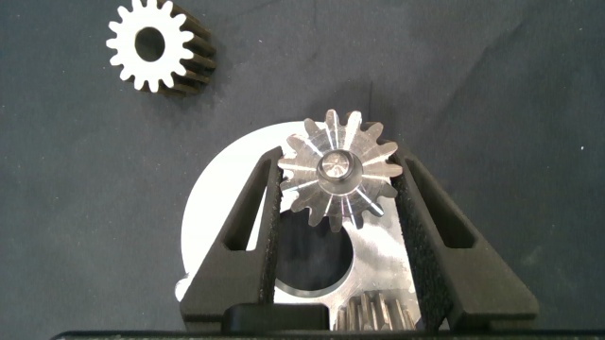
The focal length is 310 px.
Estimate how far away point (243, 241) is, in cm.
8.8
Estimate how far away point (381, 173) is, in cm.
10.2
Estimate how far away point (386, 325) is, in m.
0.14
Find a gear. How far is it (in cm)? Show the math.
Pixel: (337, 168)
Opposite edges: (331, 109), (347, 218)
Size in pixels = √((347 − 331)² + (218 − 109)²) = 110 px
Actual size ≈ 3.8 cm
Distance from the camera = focal length × actual size ÷ size in pixels = 310 × 3.8 ÷ 110 = 10.7 cm
